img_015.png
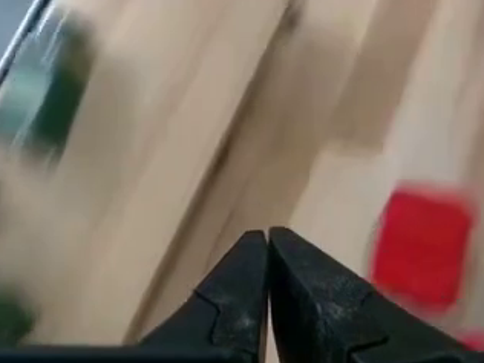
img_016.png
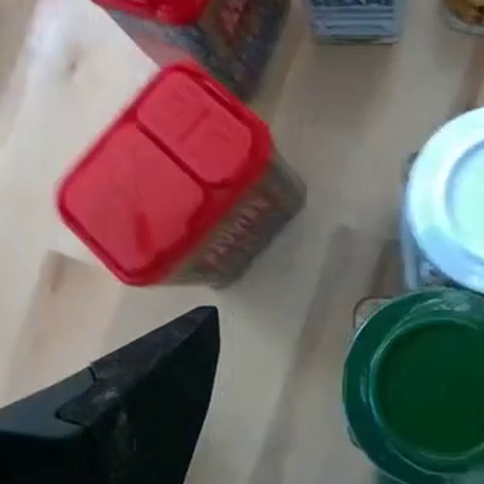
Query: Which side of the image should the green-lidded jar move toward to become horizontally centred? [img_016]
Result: left
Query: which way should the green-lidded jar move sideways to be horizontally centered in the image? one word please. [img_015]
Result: right
